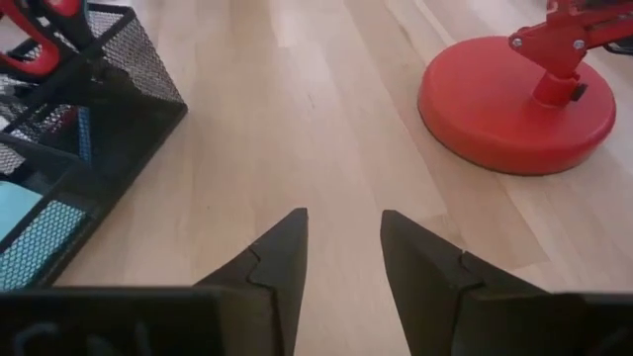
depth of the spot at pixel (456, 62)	28.1 cm
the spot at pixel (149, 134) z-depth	28.1 cm
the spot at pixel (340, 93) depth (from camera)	31.1 cm
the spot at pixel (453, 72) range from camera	27.3 cm
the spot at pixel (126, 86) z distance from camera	24.7 cm
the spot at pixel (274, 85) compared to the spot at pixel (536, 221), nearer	the spot at pixel (536, 221)
